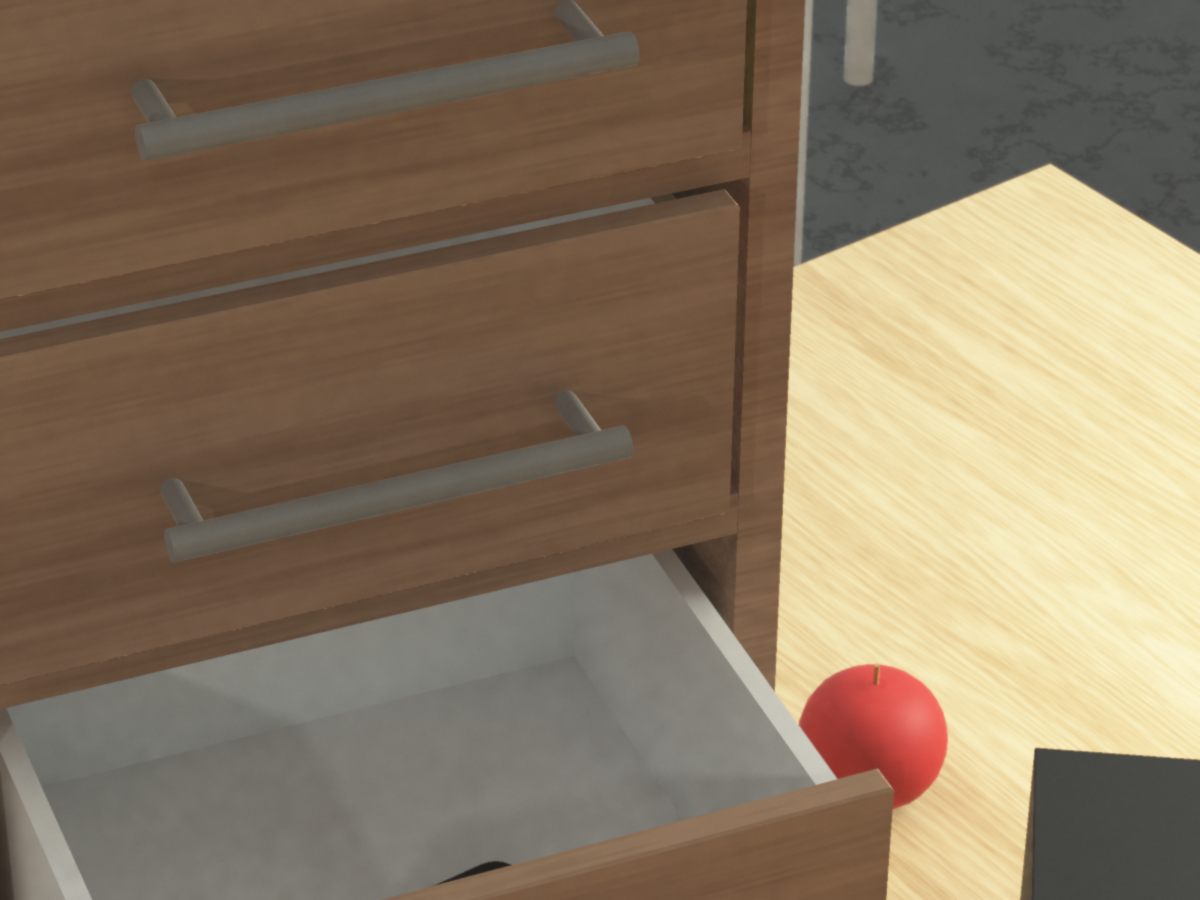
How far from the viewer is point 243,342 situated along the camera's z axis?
3.942ft

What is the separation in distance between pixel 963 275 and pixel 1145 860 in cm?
59.7

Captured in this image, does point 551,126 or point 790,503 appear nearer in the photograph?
point 551,126

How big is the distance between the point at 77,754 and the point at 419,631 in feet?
0.456

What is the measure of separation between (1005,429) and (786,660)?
0.227 meters

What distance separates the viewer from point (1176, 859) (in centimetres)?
150.6

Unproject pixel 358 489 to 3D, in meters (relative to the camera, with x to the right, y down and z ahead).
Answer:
(-0.078, 0.013, 1.213)

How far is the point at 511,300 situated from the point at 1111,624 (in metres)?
0.631

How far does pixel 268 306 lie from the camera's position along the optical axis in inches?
47.16

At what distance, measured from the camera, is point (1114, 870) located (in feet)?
4.921

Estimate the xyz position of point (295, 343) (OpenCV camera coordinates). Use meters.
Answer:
(-0.098, -0.034, 1.210)

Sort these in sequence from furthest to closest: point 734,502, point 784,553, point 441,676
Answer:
point 784,553 > point 441,676 > point 734,502

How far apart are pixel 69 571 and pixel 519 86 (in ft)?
0.736

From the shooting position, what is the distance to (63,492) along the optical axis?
3.956 ft

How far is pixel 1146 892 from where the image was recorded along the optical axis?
1.489 metres

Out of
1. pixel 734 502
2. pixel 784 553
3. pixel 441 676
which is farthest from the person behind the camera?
pixel 784 553

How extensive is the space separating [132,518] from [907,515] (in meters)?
0.706

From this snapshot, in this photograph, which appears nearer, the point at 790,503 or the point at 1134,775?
the point at 1134,775

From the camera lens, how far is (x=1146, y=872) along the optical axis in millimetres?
1499

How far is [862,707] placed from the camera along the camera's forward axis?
1.640m

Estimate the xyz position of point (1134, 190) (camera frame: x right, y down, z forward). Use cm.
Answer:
(48.8, -23.7, 343.2)

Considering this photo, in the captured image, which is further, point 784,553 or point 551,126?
point 784,553

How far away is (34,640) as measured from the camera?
123.3cm
